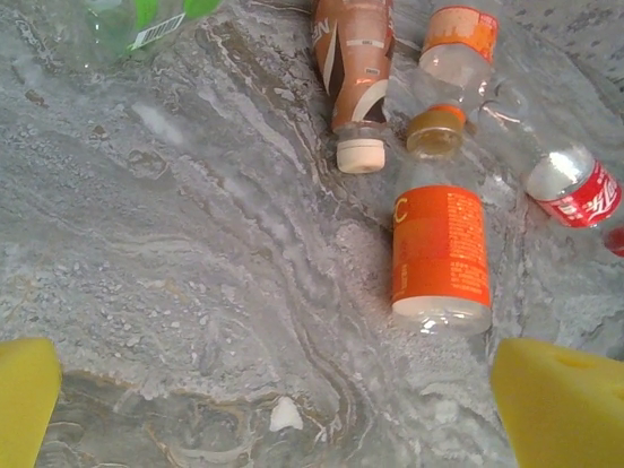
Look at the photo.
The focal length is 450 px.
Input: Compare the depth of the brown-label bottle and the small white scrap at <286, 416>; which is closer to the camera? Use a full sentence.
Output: Looking at the brown-label bottle and the small white scrap at <286, 416>, what sits nearer the lens is the small white scrap.
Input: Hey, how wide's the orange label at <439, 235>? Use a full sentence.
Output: The real width of the orange label at <439, 235> is roughly 2.2 in.
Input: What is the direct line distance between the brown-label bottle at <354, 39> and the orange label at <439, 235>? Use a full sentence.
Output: The actual distance between the brown-label bottle at <354, 39> and the orange label at <439, 235> is close to 5.4 in.
